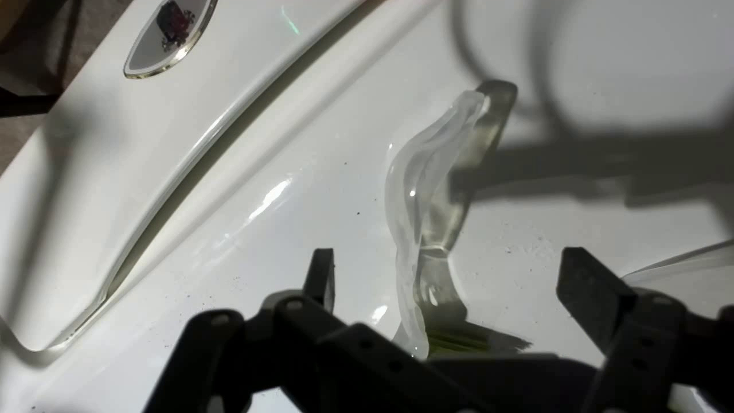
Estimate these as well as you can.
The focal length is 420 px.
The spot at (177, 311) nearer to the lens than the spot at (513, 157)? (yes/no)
No.
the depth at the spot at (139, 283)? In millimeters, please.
283 mm.
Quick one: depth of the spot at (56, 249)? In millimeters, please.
315 mm.
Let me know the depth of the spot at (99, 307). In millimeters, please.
307 mm.
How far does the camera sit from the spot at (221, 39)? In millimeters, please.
244 mm.
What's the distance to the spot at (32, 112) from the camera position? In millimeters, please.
1109 mm.
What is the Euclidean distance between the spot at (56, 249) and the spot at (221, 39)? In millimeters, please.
209 mm.
